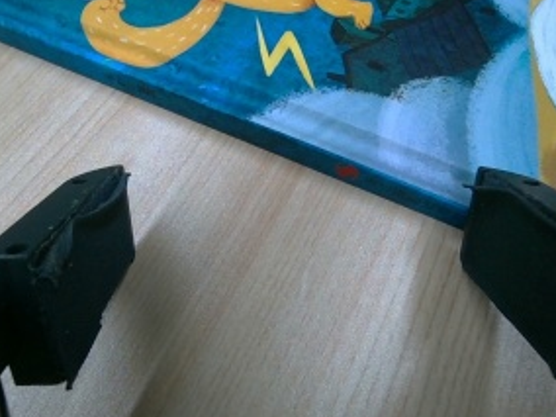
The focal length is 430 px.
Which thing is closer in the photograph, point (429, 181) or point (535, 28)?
point (429, 181)

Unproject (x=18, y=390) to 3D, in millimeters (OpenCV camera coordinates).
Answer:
(-54, 38, 88)

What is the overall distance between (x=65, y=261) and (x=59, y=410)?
0.136 ft

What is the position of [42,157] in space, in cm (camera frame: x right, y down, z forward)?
(-6.3, -1.4, 11.2)

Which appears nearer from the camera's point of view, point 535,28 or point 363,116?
point 363,116

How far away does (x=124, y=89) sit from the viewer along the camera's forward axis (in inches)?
4.66

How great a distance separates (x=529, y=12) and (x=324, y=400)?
4.93 inches

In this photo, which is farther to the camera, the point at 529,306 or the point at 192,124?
the point at 192,124

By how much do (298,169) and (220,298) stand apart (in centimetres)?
3.8

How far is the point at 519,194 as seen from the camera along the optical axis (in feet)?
0.254

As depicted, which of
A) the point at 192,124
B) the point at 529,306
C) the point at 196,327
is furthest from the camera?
the point at 192,124

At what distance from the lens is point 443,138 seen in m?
0.103

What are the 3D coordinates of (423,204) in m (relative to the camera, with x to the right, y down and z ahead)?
(0.035, -0.001, 0.103)

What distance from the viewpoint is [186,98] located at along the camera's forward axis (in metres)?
0.112

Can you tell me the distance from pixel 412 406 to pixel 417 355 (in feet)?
0.034

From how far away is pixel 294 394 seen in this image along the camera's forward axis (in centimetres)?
9.1

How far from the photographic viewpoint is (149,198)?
108 mm

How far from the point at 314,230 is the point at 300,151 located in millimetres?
20

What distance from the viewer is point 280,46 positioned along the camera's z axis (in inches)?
4.43

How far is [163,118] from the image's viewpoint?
117 millimetres

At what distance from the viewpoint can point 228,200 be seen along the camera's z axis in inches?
4.26

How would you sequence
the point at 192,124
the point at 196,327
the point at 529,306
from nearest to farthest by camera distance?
the point at 529,306
the point at 196,327
the point at 192,124

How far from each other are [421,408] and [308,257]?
0.040 metres
